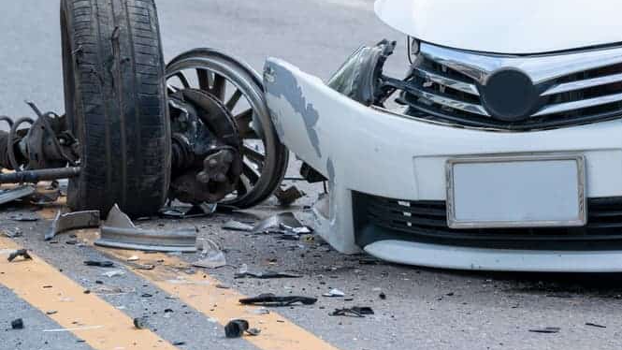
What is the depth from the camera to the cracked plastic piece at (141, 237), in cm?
990.6
